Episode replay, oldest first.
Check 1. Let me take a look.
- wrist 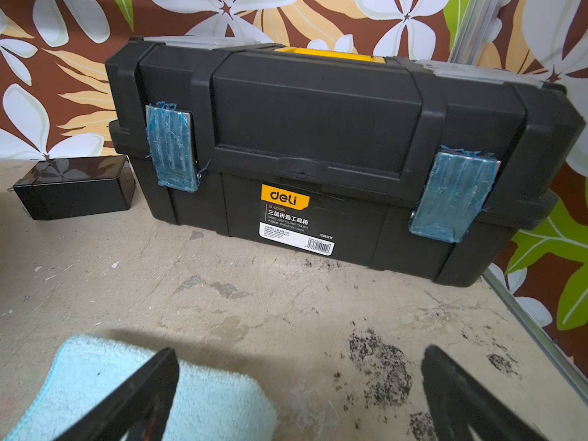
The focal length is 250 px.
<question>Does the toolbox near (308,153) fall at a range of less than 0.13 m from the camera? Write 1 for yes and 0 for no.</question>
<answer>0</answer>
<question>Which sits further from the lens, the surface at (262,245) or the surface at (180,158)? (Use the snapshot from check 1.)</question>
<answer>surface at (262,245)</answer>
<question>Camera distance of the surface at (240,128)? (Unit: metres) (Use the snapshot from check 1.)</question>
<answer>0.222</answer>
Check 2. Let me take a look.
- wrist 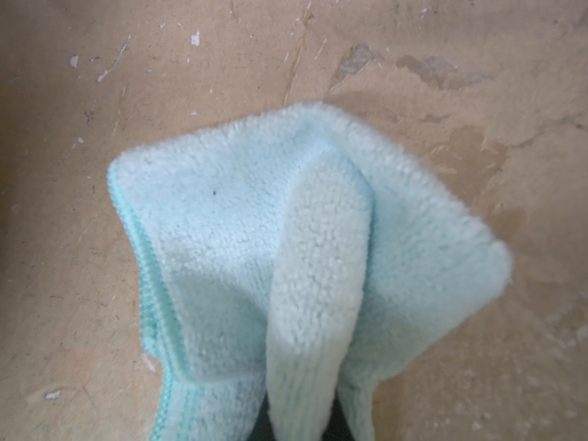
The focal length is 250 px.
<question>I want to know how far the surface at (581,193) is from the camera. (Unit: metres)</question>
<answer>0.102</answer>
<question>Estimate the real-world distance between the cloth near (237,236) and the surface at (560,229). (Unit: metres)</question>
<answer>0.131</answer>
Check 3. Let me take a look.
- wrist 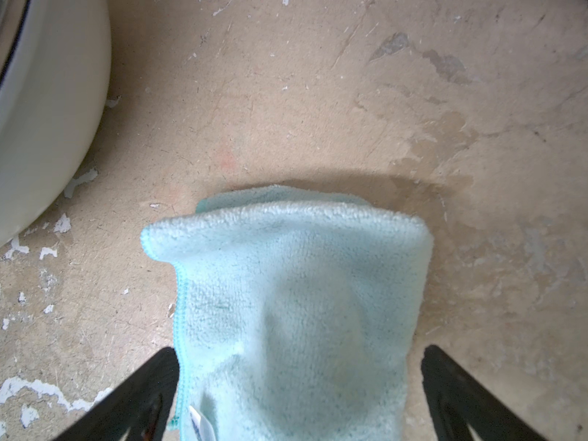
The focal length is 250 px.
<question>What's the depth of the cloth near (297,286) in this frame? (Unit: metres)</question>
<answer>0.124</answer>
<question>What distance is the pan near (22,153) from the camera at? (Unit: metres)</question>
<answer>0.116</answer>
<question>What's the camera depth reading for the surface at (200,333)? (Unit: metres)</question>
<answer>0.144</answer>
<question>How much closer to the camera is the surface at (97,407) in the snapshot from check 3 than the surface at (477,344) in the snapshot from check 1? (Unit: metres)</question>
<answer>0.161</answer>
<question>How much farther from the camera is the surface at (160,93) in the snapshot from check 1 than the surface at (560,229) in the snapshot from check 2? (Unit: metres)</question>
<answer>0.124</answer>
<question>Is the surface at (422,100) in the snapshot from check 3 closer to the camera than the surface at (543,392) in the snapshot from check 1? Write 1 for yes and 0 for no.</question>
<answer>1</answer>
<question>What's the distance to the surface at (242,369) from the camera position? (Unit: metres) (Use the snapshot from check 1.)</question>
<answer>0.195</answer>
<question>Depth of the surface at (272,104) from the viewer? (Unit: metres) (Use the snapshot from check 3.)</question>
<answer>0.177</answer>
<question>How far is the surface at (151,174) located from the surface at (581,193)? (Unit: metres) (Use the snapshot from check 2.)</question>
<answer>0.173</answer>
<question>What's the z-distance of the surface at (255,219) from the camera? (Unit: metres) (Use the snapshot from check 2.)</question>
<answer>0.095</answer>
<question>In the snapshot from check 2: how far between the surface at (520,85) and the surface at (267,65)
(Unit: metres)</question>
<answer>0.120</answer>
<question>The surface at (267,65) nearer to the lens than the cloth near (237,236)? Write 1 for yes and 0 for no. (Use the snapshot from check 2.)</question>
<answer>0</answer>
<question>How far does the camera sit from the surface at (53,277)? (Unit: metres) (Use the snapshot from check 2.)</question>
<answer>0.118</answer>
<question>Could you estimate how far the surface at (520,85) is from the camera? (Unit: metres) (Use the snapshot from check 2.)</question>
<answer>0.113</answer>
